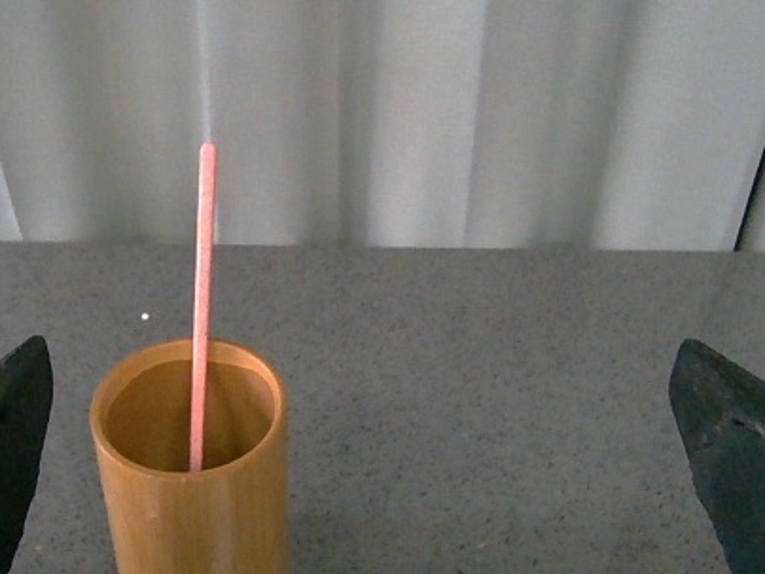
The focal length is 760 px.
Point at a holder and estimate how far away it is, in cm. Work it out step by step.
Pixel: (188, 502)
Edges: (104, 488), (287, 485)
Span in the image = √((287 - 104)² + (488 - 485)²) = 183 px
Real span ≈ 7.5 cm
Distance from the camera = focal length × real span / span in the image = 760 × 7.5 / 183 = 31.1 cm
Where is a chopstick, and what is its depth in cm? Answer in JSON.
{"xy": [201, 292], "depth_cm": 33.7}
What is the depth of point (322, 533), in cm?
40.3
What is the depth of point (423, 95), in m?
0.57
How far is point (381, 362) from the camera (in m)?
0.52
